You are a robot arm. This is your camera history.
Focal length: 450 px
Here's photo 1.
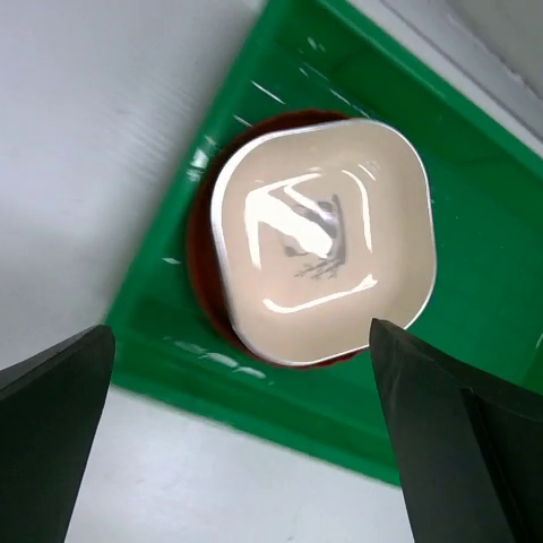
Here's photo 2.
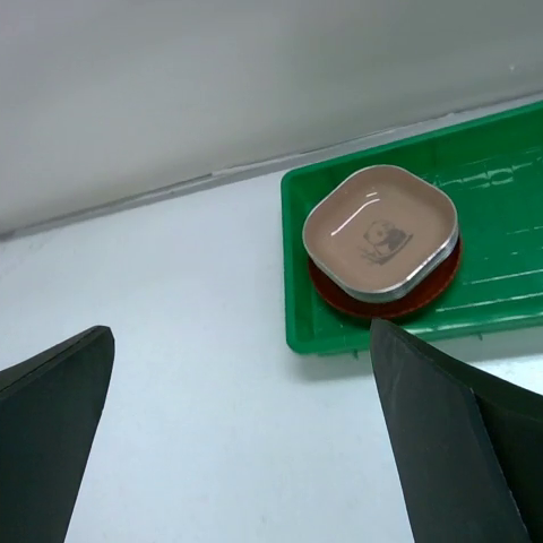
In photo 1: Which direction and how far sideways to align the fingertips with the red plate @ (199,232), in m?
Left: 0.028 metres.
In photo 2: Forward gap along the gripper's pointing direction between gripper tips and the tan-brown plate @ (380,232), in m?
0.269 metres.
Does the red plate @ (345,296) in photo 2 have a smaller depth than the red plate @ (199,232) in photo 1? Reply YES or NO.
NO.
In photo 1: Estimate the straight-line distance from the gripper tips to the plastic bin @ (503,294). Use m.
0.308 metres.
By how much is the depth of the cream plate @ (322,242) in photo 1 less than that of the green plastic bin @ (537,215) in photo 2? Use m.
0.176 metres.
